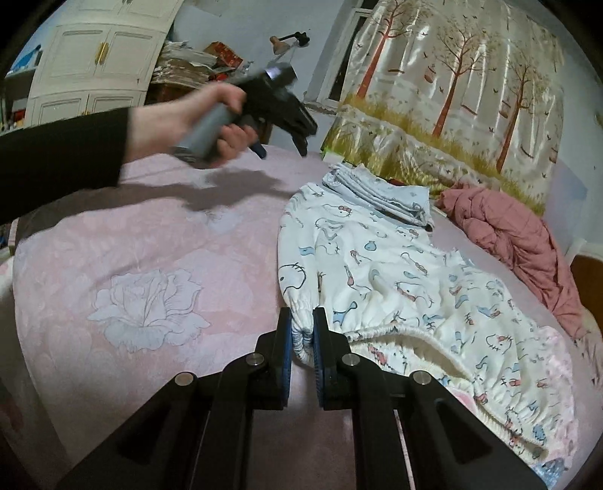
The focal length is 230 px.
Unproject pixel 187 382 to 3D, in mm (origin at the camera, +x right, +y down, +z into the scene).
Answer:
(-38, 42, 61)

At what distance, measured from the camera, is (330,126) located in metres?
1.34

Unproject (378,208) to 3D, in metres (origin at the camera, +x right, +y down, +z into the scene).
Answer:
(0.189, -0.112, 0.545)

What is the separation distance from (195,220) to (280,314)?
0.15 meters

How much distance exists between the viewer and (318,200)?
0.40m

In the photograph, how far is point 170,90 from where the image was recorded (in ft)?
2.48

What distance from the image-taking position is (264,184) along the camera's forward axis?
0.39 m

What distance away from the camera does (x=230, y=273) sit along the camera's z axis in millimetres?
164

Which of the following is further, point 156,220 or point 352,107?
point 352,107

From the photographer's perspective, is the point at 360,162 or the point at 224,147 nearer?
the point at 224,147

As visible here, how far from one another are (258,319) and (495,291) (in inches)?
14.29

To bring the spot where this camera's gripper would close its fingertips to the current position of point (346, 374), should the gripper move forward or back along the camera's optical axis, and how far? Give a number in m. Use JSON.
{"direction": "back", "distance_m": 0.057}

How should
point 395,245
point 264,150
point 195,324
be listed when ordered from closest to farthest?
point 195,324 < point 395,245 < point 264,150

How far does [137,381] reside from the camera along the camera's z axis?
0.07 m

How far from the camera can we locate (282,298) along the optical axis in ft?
0.52

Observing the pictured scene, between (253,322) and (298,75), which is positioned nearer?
(253,322)

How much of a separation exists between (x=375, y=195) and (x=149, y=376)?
1.813 ft

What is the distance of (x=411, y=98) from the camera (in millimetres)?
976

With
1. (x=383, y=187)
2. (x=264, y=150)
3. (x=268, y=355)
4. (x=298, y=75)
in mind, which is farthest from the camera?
(x=298, y=75)

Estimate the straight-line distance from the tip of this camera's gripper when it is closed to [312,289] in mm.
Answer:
29

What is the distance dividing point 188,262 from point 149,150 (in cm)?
13.4

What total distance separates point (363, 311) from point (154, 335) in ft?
0.45

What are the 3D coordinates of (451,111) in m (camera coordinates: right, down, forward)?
(0.867, -0.824, 0.946)

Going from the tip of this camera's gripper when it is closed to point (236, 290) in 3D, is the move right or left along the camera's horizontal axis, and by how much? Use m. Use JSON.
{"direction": "left", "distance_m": 0.045}

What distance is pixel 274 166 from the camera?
22.41 inches

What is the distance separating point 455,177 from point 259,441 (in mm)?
1402

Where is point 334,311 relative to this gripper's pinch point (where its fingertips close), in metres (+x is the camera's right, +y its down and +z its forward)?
(0.020, 0.002, 0.021)
